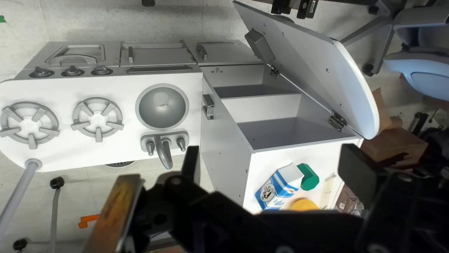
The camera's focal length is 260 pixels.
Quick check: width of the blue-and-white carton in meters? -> 0.052 m.
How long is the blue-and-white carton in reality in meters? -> 0.110 m.
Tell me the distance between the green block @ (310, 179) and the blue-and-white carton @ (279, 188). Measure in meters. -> 0.067 m.
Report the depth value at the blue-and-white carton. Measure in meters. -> 0.498 m.
